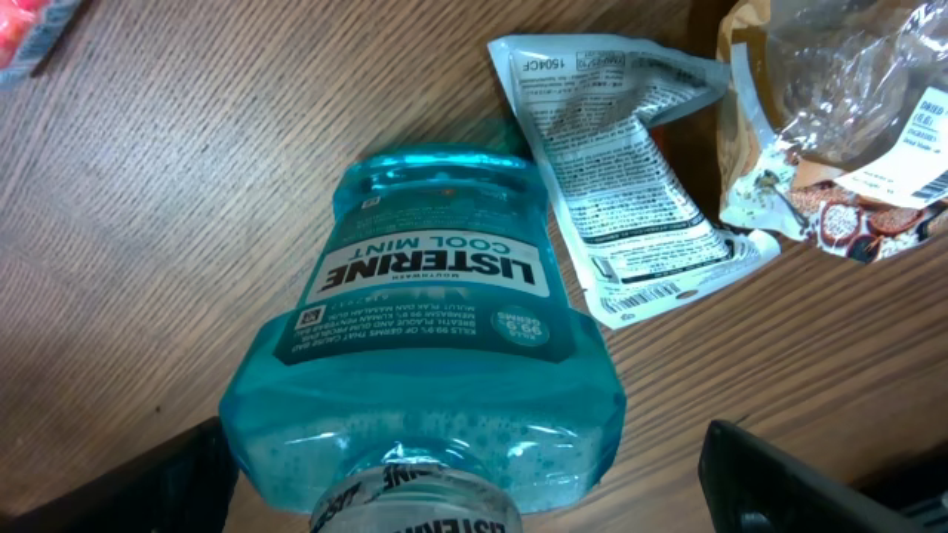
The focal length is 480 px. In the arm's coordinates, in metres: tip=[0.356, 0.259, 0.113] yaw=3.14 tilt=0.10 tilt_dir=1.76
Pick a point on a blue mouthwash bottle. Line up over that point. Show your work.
Blue mouthwash bottle: at (422, 404)
Spot straight below the gripper: (465, 199)
Error right in the picture ≈ -0.007 m
Error up in the picture ≈ 0.020 m (measured parallel to the ground, though from here the point appears below the landing spot)
Picture right, in the arm's axes = (cos(yaw), sin(yaw)) = (cos(3.14), sin(3.14)) = (-1.000, 0.002)
Picture up, in the arm's axes = (-sin(yaw), cos(yaw)) = (-0.002, -1.000)
Move = error right × picture right + error up × picture up = -0.007 × (-1.000, 0.002) + 0.020 × (-0.002, -1.000) = (0.007, -0.020) m
Target = tip + move = (0.356, 0.259) + (0.007, -0.020) = (0.363, 0.239) m
Distance to move = √(0.007² + (-0.020)²) = 0.021 m
Lined up before the move (within 0.02 m)? 0.021 ≥ 0.02, so no
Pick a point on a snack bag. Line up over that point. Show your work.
Snack bag: at (597, 88)
Spot straight below the gripper: (465, 199)
Error right in the picture ≈ 0.044 m
Error up in the picture ≈ 0.048 m
Picture right, in the arm's axes = (cos(yaw), sin(yaw)) = (cos(3.14), sin(3.14)) = (-1.000, 0.002)
Picture up, in the arm's axes = (-sin(yaw), cos(yaw)) = (-0.002, -1.000)
Move = error right × picture right + error up × picture up = 0.044 × (-1.000, 0.002) + 0.048 × (-0.002, -1.000) = (-0.044, -0.048) m
Target = tip + move = (0.356, 0.259) + (-0.044, -0.048) = (0.312, 0.211) m
Distance to move = √((-0.044)² + (-0.048)²) = 0.065 m
Lined up before the move (within 0.02 m)? 0.065 ≥ 0.02, so no
